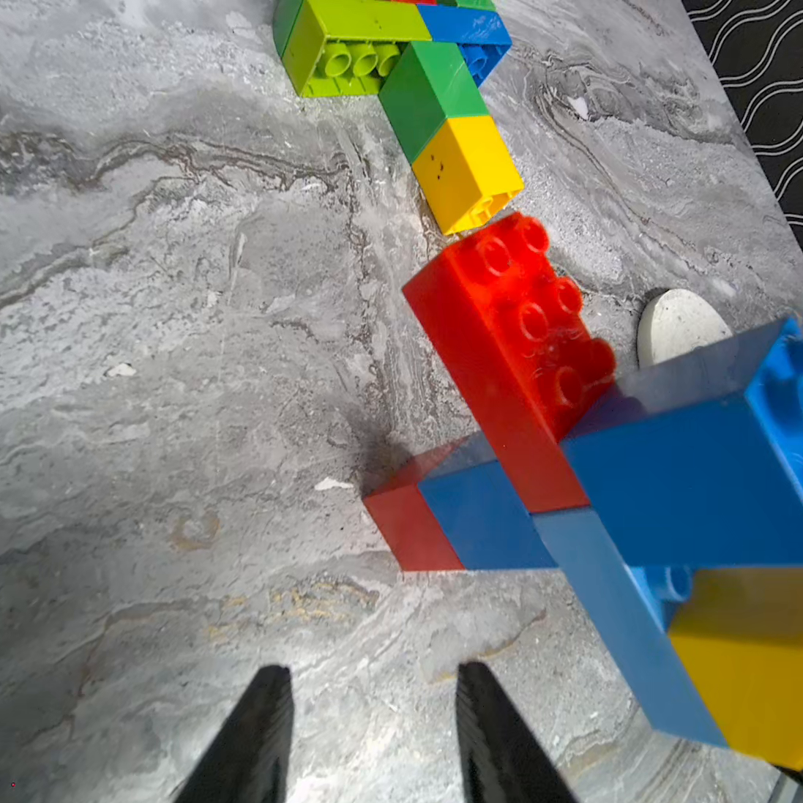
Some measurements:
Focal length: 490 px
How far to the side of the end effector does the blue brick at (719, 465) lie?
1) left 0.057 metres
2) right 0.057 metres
2
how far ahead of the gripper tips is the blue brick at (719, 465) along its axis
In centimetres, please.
0.8 centimetres
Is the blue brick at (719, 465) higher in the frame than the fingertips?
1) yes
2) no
1
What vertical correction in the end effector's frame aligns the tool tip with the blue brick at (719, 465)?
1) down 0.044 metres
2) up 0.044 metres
2
